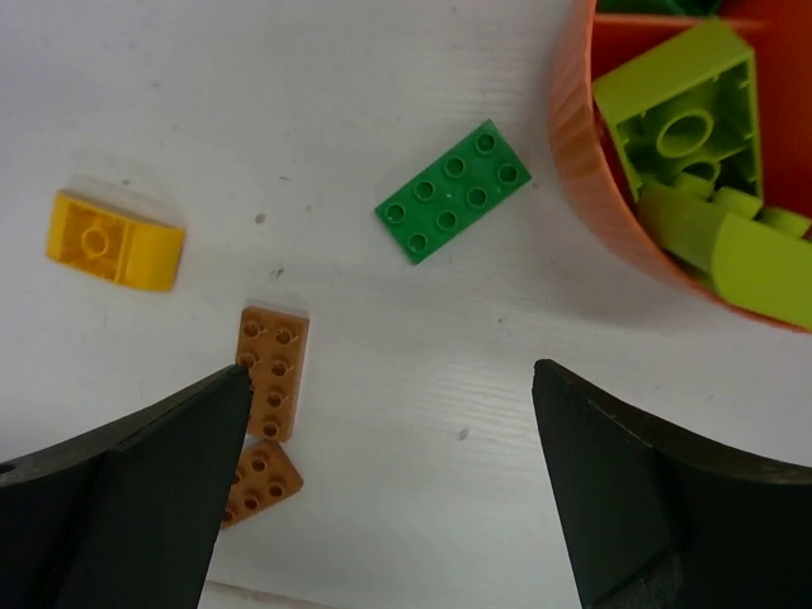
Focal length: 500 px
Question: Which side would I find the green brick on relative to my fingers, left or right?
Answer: Right.

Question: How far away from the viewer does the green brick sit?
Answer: About 8.6 inches.

